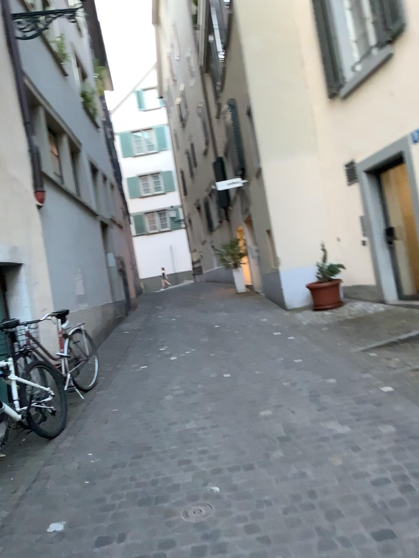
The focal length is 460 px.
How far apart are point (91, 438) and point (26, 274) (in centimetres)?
191

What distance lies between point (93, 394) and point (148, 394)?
0.69m

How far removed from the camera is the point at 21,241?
468 centimetres

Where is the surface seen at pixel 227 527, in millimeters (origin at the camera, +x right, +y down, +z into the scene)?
(90, 1242, 2264)

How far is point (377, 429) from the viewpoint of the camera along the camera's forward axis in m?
3.04

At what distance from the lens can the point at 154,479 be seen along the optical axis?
283cm

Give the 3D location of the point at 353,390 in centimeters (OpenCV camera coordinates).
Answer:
(119, 96, 380)

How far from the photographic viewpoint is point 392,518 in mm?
2135

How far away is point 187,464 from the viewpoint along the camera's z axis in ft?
9.71

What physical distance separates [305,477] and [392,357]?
2.28m

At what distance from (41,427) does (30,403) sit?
0.28 m

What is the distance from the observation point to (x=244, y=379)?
15.0 feet

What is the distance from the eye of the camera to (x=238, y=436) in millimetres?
3273

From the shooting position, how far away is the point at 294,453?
9.47 ft

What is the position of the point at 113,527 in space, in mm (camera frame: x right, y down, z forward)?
(-491, 1316, 2400)

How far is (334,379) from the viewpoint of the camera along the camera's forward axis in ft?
13.5
